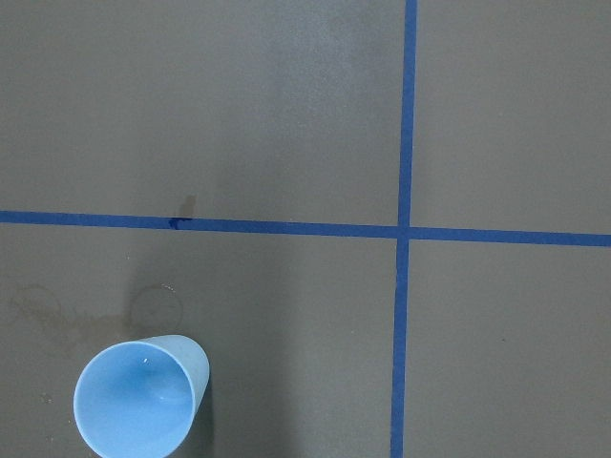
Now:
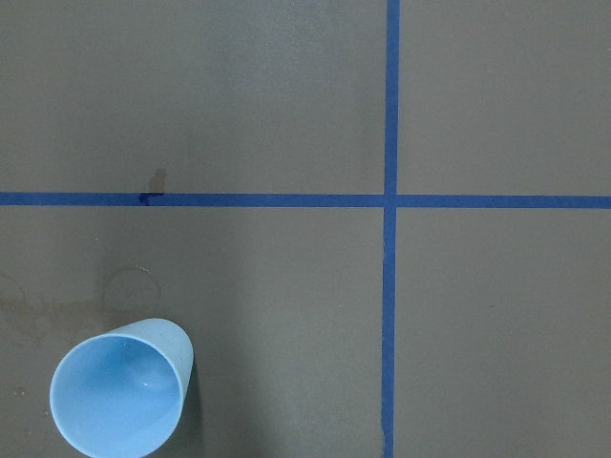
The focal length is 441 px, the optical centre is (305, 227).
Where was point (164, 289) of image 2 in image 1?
[187, 308]
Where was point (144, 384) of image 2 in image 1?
[161, 398]
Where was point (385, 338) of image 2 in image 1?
[395, 366]
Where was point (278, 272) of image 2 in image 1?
[294, 296]
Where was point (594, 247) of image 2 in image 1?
[607, 286]
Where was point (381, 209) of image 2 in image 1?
[394, 240]
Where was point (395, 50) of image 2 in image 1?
[410, 93]
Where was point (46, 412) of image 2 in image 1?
[69, 421]
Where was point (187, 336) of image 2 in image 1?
[205, 353]
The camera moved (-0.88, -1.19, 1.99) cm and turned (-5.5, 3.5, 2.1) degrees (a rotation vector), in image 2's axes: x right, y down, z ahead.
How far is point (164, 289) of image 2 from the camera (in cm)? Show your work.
Match in image 1: (187, 308)
Lens distortion: small
Without the rotation = (187, 308) rotated by (5.5, -3.5, -2.1) degrees = (162, 271)
Shift in y = 271 − 289 = -18 px
Pixels from centre = 271 − 227 = 44 px
Depth = (focal length × move down − pixels from centre × move ahead) ÷ shift = (441 × (-1.19) − 44 × 1.99) ÷ (-18) = (-524.79 − 87.56) ÷ (-18) = -612.35 ÷ (-18) = 34.0 cm
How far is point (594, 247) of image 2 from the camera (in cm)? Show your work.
Match in image 1: (607, 286)
Lens distortion: small
Without the rotation = (607, 286) rotated by (5.5, -3.5, -2.1) degrees = (568, 232)
Shift in x = 568 − 594 = -26 px
Pixels from centre = 568 − 305 = 263 px
Depth = (focal length × move right − pixels from centre × move ahead) ÷ shift = (441 × (-0.88) − 263 × 1.99) ÷ (-26) = (-388.08 − 523.37) ÷ (-26) = -911.45 ÷ (-26) = 35.1 cm
